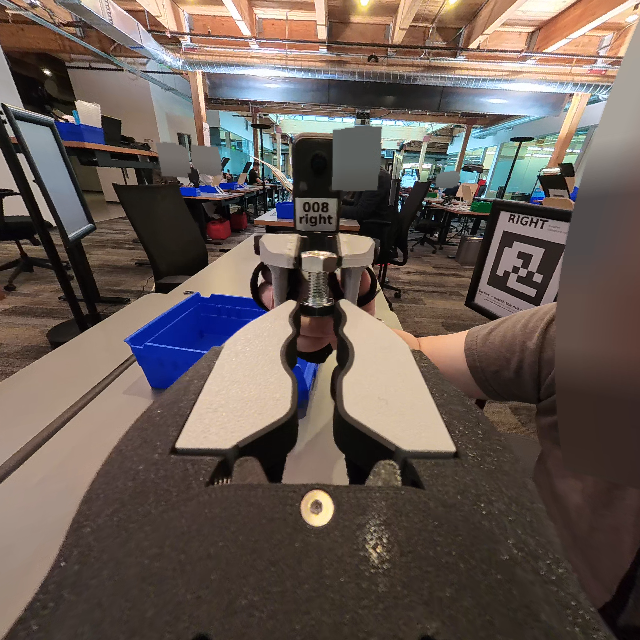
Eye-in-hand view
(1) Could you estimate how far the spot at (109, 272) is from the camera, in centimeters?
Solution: 296.4 cm
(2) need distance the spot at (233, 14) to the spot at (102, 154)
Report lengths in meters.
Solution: 3.820 m
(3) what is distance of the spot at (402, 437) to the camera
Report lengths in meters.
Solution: 0.066 m
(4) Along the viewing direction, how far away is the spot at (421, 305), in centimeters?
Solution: 264.7 cm
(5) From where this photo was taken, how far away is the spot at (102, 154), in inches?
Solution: 74.4 in
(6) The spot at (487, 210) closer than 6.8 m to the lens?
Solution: Yep
